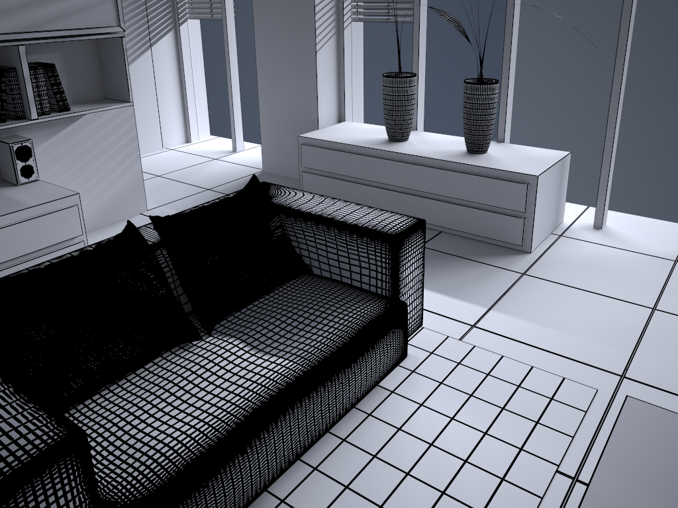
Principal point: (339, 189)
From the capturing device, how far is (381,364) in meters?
2.02

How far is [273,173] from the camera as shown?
4.73m

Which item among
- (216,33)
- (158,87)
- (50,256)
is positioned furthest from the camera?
(216,33)

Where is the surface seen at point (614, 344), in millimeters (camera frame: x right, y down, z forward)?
(1130, 636, 2392)

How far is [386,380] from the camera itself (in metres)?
2.19

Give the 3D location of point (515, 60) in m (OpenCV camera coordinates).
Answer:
(1.11, -0.81, 3.66)

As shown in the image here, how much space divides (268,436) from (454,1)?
13902 mm

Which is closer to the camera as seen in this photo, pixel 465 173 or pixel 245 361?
pixel 245 361

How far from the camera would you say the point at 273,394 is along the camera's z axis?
165 centimetres

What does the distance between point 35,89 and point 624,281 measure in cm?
313

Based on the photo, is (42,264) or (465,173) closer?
(42,264)

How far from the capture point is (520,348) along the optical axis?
2378 millimetres

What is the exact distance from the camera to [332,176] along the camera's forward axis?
394 cm

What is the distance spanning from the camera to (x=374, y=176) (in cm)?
371

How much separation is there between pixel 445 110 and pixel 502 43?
9.43ft

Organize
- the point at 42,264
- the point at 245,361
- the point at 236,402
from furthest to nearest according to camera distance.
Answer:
1. the point at 42,264
2. the point at 245,361
3. the point at 236,402

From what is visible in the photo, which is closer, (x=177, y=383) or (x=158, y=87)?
(x=177, y=383)

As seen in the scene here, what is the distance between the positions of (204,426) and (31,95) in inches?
84.6

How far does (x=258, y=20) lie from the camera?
439 cm

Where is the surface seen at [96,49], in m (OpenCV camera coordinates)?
(-1.44, -0.82, 3.45)

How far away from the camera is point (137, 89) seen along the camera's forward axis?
5.22m

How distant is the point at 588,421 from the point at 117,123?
305 cm

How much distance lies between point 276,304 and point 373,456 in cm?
63
